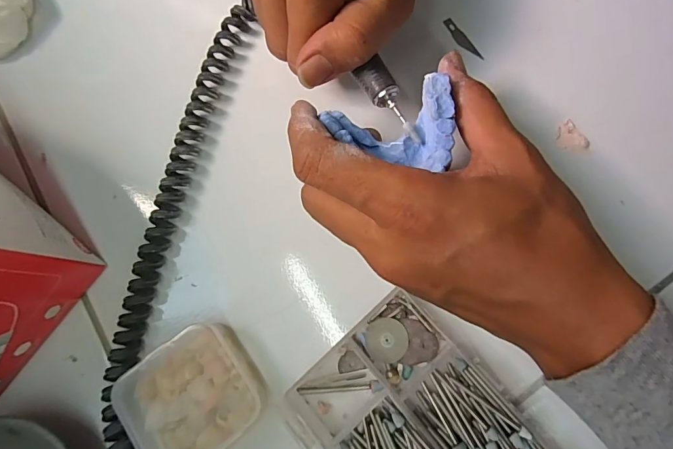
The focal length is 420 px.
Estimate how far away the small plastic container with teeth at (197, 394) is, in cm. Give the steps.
Endpoints: (110, 391), (265, 391)
Physical span ≈ 7.6 cm
Span in pixels = 265 - 110 = 155 px
Distance = focal length * physical span / span in pixels = 420 * 7.6 / 155 = 20.6 cm
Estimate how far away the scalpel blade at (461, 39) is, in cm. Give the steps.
Endpoints: (448, 18), (483, 60)
Physical span ≈ 3.5 cm
Span in pixels = sqrt((483 - 448)^2 + (60 - 18)^2) = 55 px
Distance = focal length * physical span / span in pixels = 420 * 3.5 / 55 = 26.7 cm
